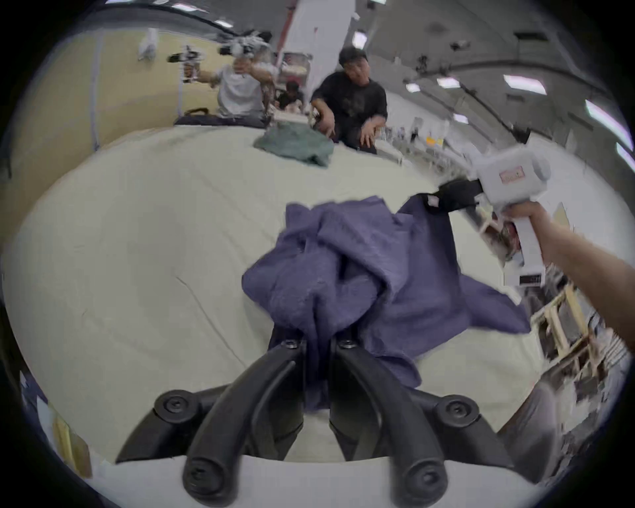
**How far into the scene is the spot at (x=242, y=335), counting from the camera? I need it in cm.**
17.3 cm.

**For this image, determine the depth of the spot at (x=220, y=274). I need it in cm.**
21.3 cm.

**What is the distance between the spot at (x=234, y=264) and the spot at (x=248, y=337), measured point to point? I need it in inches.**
3.9 in.

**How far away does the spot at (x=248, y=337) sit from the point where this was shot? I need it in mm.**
174 mm.

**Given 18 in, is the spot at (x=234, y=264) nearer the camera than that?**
Yep.

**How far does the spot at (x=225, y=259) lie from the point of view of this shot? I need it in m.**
0.231 m.

